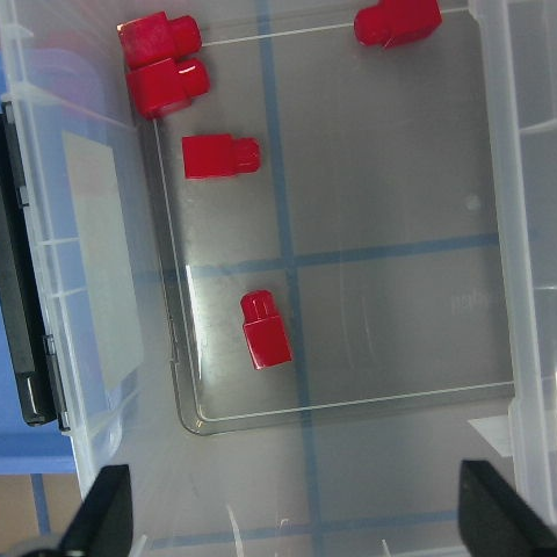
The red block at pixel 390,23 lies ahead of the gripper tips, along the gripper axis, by 26.0 centimetres.
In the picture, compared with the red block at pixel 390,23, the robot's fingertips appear lower.
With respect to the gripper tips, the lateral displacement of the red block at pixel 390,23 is 8.8 centimetres right.
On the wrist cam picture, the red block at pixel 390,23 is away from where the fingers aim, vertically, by 21.7 centimetres up.
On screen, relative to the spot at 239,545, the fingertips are higher.
